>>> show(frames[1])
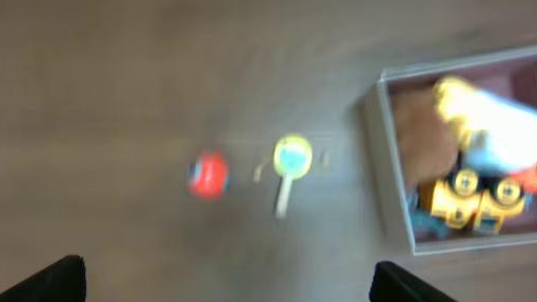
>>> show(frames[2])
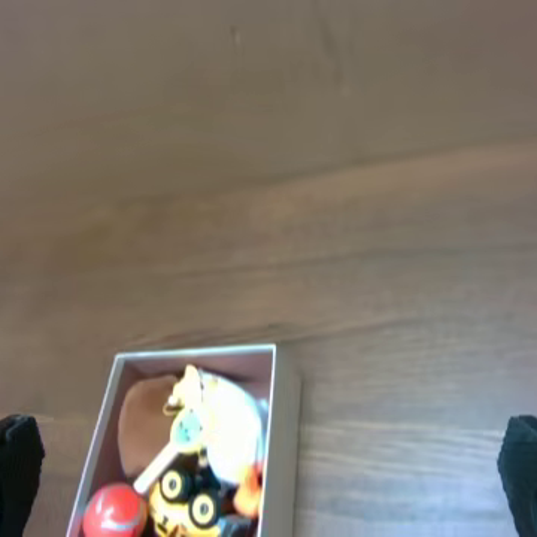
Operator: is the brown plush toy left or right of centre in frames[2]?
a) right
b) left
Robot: b) left
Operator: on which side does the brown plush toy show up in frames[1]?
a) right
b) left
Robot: a) right
